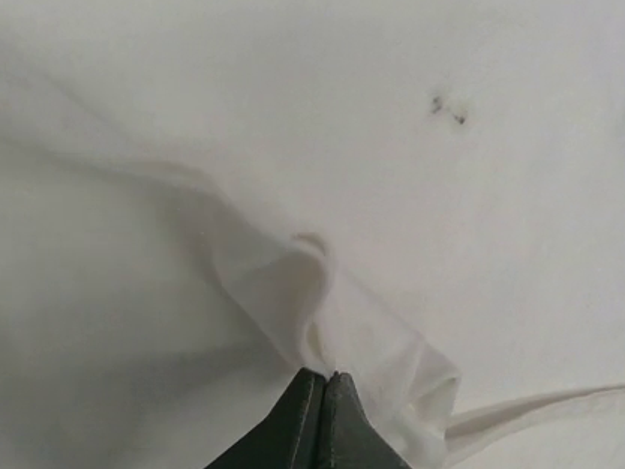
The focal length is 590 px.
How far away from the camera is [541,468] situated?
0.784 ft

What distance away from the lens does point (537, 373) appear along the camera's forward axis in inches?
8.79

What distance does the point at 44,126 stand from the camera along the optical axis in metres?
0.133

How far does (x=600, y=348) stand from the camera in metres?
0.238

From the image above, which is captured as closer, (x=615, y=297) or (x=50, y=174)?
(x=50, y=174)

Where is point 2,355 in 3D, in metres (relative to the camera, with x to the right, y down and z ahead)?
(-0.071, 0.028, 0.138)

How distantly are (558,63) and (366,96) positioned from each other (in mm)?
75

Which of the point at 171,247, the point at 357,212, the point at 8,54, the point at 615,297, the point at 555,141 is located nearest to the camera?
the point at 8,54

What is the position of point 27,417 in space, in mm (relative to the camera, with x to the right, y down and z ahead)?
(-69, 44, 143)

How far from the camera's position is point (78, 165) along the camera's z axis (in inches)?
5.40

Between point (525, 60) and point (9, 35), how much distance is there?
0.144 metres

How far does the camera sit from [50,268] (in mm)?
139

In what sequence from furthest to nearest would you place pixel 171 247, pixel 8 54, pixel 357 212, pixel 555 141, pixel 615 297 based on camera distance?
1. pixel 615 297
2. pixel 555 141
3. pixel 357 212
4. pixel 171 247
5. pixel 8 54

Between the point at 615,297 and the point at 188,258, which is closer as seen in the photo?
the point at 188,258

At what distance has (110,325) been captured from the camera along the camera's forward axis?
0.147 m

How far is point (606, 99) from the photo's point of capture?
8.17 inches

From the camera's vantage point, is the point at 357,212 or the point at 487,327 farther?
the point at 487,327

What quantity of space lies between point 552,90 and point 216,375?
14.2cm

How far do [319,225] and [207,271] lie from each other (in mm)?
34

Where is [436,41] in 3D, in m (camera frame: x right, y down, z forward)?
(0.036, -0.056, 0.171)

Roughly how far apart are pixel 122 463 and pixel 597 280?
0.186 meters

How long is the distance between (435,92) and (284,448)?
120mm

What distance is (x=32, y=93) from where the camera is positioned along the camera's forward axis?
0.131 meters
